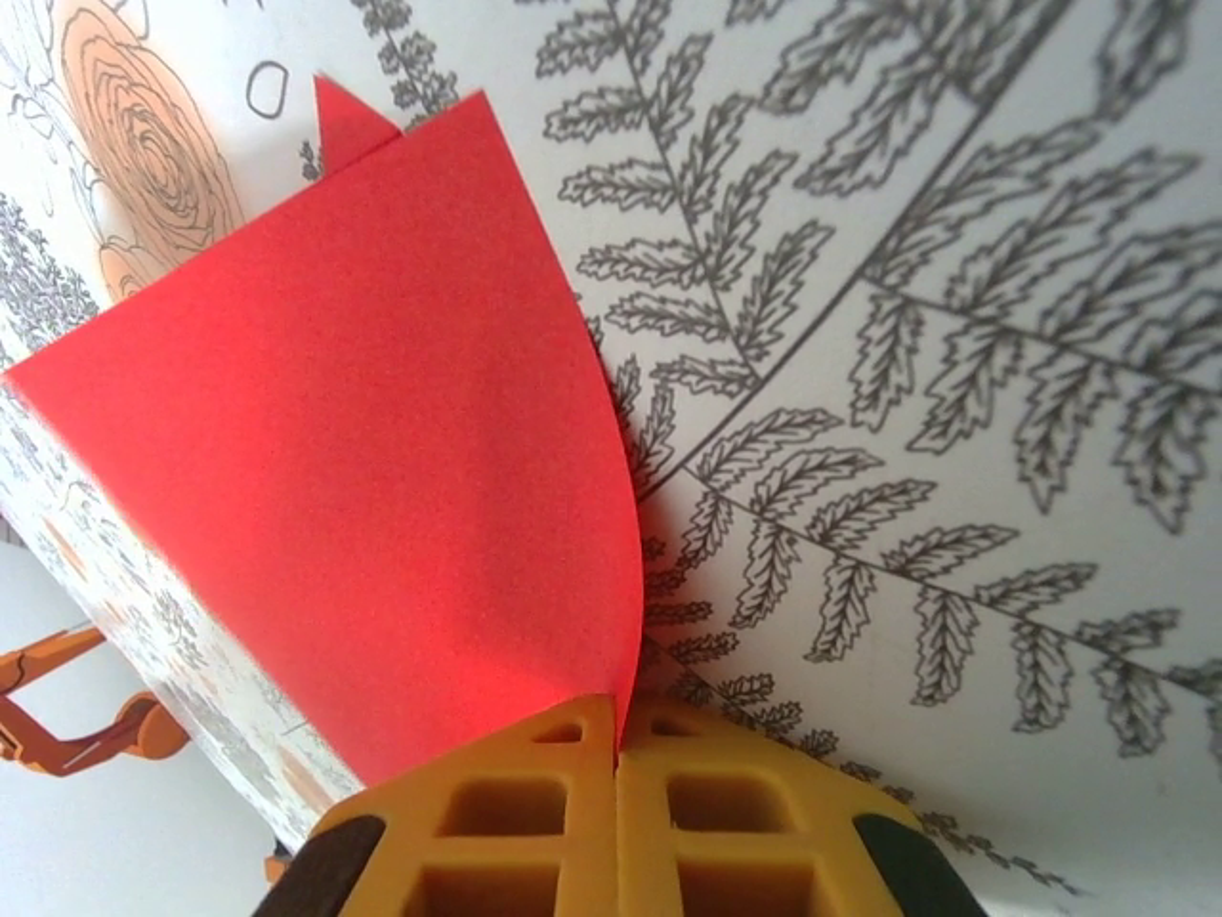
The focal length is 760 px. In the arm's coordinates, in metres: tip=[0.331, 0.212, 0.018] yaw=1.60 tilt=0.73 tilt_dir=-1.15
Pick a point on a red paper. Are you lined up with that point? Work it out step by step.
Red paper: at (350, 415)
Where the gripper would land if it went straight down: (638, 707)
Error right in the picture ≈ -0.037 m
Error up in the picture ≈ 0.034 m
Picture right, in the arm's axes = (cos(yaw), sin(yaw)) = (cos(1.60), sin(1.60)) = (-0.029, 1.000)
Picture up, in the arm's axes = (-sin(yaw), cos(yaw)) = (-1.000, -0.029)
Move = error right · picture right + error up · picture up = -0.037 · (-0.029, 1.000) + 0.034 · (-1.000, -0.029) = (-0.033, -0.038) m
New position = tip + move = (0.331, 0.212) + (-0.033, -0.038) = (0.298, 0.174) m
Distance to move = √((-0.033)² + (-0.038)²) = 0.050 m
Lined up (within 0.02 m)? 0.050 ≥ 0.02, so no
